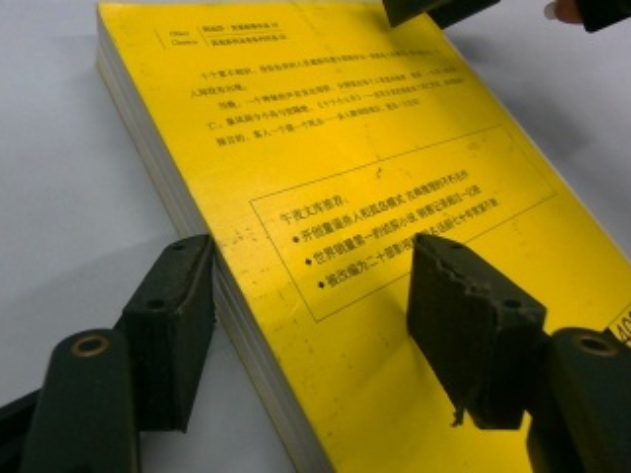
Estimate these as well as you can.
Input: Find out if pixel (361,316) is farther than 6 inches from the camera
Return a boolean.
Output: false
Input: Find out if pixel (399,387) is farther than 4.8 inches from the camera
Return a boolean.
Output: false
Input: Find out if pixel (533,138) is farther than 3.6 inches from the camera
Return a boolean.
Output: true
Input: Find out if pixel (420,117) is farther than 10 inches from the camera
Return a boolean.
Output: false
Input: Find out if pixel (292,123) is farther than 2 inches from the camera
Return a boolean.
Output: true
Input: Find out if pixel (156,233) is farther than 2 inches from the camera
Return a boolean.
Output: true
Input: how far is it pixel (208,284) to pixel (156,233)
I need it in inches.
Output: 1.5 inches
